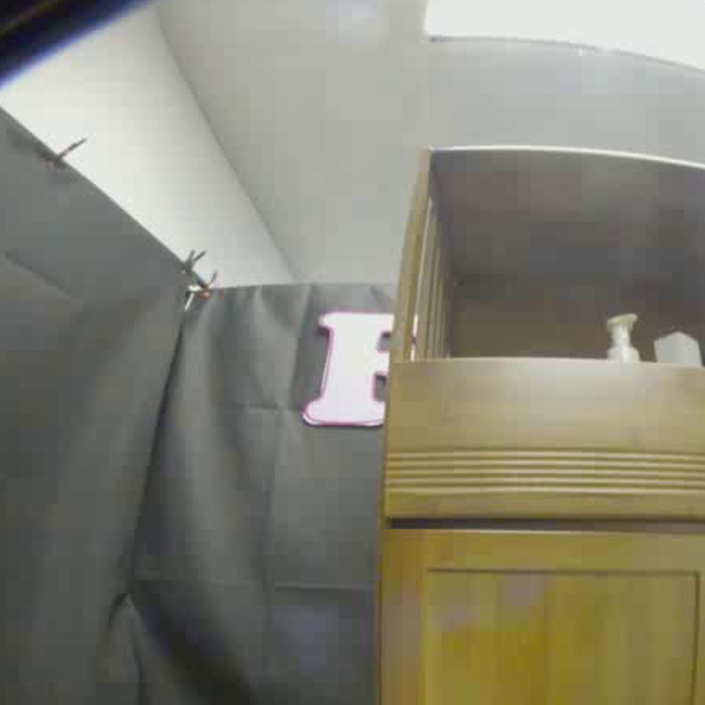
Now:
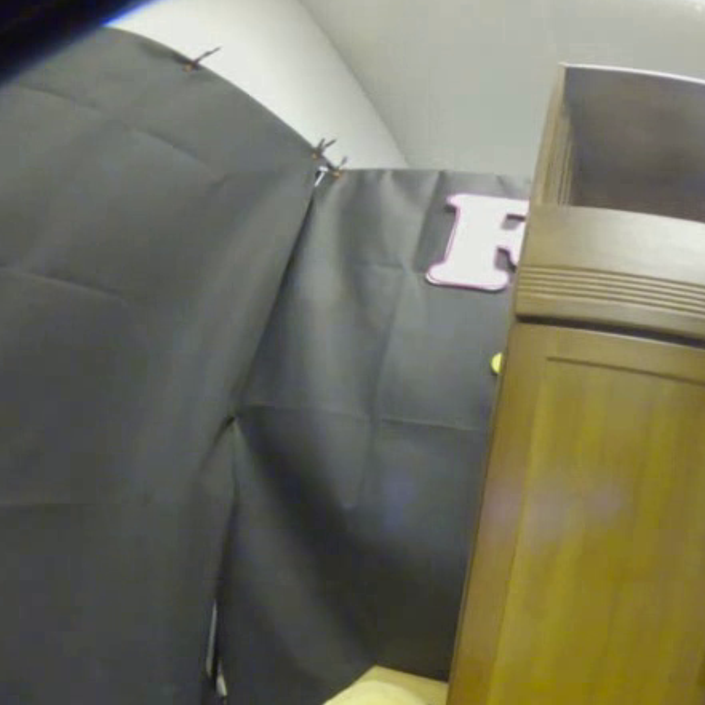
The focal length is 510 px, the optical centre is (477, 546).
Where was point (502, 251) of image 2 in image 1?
[380, 378]
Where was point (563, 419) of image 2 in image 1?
[453, 635]
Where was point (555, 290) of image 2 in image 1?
[430, 481]
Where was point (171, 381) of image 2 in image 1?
[55, 556]
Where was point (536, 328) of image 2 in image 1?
[412, 533]
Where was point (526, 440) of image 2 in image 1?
[418, 661]
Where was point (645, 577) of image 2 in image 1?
out of view
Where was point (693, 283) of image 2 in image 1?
[580, 452]
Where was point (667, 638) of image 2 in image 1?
out of view
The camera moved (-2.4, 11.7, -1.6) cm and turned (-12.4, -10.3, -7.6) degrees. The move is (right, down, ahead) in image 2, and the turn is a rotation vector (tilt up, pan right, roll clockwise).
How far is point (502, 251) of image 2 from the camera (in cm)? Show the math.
In image 1: (380, 378)
Lens distortion: too large to triangulate
Estimated depth: about 101.9 cm
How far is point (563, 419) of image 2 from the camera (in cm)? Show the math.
In image 1: (453, 635)
Lens distortion: too large to triangulate
Estimated depth: about 41.7 cm
